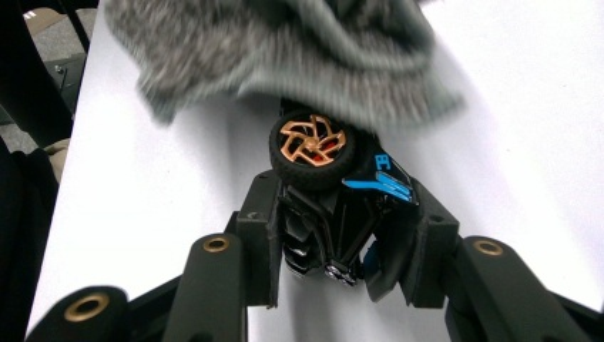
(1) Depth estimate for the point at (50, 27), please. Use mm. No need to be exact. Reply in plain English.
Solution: Somewhere near 1354 mm.
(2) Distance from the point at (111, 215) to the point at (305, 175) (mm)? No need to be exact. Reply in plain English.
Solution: I'd say 110 mm.
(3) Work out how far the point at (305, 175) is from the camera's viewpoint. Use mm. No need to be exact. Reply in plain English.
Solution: Around 78 mm.
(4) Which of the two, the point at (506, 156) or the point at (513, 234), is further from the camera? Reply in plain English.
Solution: The point at (506, 156), I'd say.
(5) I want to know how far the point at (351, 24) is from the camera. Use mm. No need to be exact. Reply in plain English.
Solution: About 97 mm.
